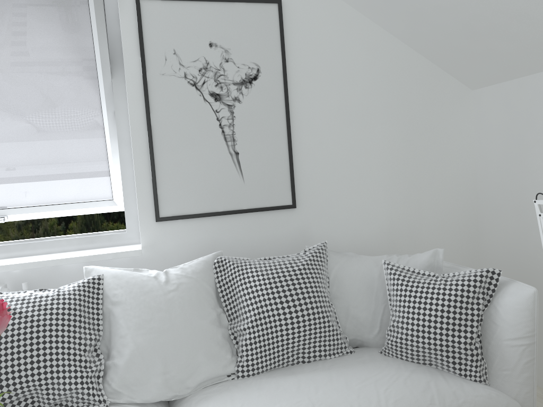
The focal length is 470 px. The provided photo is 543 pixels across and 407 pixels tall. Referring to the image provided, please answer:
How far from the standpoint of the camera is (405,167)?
2659 millimetres

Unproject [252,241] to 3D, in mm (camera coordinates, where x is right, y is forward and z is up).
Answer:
(-100, 2426, -198)

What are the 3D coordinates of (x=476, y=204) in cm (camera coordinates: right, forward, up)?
(122, 281, -1)

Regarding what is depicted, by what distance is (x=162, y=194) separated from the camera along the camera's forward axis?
2.28 metres

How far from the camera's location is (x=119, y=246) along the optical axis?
235 cm

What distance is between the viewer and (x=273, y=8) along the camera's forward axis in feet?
7.85

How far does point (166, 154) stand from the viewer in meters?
2.28

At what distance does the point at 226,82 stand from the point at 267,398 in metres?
1.48

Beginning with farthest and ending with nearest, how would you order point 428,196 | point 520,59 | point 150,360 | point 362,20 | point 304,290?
point 428,196 > point 362,20 > point 520,59 > point 304,290 > point 150,360

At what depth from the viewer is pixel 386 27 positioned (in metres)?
2.56

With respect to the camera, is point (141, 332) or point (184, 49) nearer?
point (141, 332)

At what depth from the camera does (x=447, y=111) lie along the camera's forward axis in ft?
8.93

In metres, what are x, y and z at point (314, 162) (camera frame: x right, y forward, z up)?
(0.23, 2.50, 0.22)

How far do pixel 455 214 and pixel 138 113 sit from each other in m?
1.87

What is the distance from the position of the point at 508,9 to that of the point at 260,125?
1.21 metres

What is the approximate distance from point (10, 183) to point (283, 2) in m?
1.72

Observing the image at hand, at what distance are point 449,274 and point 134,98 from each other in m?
1.61

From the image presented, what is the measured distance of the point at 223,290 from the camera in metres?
1.97

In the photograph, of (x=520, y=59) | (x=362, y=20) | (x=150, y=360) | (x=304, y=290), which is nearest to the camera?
(x=150, y=360)

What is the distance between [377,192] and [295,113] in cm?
64

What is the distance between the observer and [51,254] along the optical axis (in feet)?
7.45

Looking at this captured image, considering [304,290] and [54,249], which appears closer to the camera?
[304,290]

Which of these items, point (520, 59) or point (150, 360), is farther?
point (520, 59)
